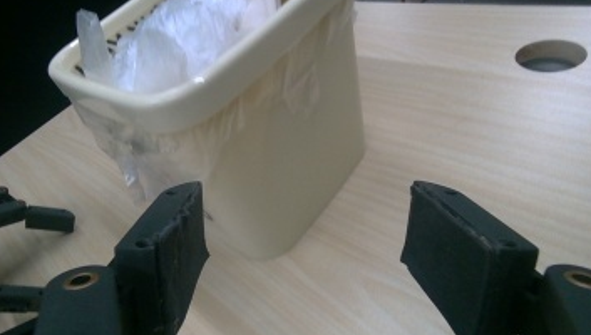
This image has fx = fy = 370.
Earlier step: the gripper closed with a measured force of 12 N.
Guess how far the spot at x=282, y=163 is from the lens. In mm, please. Number only. Answer: 218
what is distance between the bin at x=287, y=170 and the spot at x=253, y=148
In mm, please. Number only. Answer: 37
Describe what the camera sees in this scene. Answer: A cream plastic bin with a clear plastic liner stands on a light wood-grain table. Two dark gripper jaws reach in from the bottom of the view, and there is a round hole in the tabletop at the upper right. The area beyond the table at the upper left is very dark.
How far into the scene is the bin at x=287, y=170, counting from the camera? In mm, please. Number only. Answer: 224
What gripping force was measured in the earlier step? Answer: 12 N
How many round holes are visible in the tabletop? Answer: One
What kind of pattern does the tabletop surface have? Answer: Light wood grain
